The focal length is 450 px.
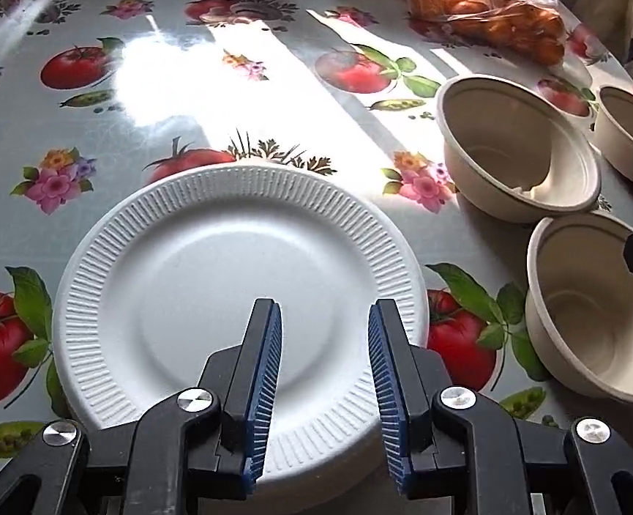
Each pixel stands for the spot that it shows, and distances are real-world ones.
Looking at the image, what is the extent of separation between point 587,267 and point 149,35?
412mm

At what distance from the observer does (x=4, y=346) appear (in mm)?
190

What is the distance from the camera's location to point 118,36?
35.8 cm

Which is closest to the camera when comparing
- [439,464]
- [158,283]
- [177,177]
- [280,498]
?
[439,464]

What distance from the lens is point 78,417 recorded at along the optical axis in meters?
0.163

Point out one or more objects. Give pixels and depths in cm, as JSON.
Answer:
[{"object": "white ribbed foam plate", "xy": [243, 286], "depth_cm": 22.3}]

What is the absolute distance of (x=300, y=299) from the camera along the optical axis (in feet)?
0.717

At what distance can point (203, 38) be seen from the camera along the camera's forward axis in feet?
1.212

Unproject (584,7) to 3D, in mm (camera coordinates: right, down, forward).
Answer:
(523, -463, 656)

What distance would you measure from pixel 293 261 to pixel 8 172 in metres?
0.206

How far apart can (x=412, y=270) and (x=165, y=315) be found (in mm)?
121

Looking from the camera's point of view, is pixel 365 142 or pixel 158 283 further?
pixel 365 142

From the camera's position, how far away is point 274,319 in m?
0.117

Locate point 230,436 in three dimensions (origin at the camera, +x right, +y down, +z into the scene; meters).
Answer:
(-0.016, 0.034, 0.079)

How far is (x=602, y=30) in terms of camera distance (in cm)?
65.2

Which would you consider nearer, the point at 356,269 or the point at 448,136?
the point at 356,269

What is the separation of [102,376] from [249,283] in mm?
86

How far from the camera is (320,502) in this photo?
0.174 m
